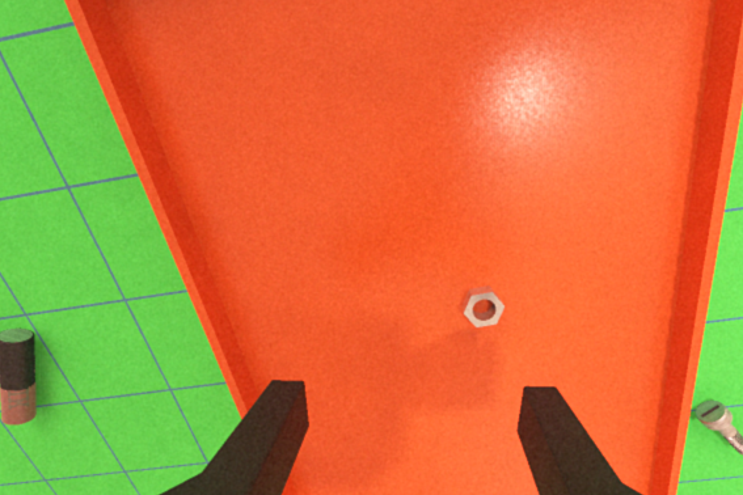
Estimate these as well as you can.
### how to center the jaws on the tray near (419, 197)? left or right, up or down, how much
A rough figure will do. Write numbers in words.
right: zero centimetres, up: five centimetres

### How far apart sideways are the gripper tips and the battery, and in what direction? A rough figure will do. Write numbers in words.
left: sixteen centimetres

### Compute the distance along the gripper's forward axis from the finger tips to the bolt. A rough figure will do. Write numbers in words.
four centimetres

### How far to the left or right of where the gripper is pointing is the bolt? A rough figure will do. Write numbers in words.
right: twelve centimetres

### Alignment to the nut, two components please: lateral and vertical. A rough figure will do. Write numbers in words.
right: three centimetres, up: zero centimetres

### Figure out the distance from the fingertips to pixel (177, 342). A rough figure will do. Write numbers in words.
eleven centimetres

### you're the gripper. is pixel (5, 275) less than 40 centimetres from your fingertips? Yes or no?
yes

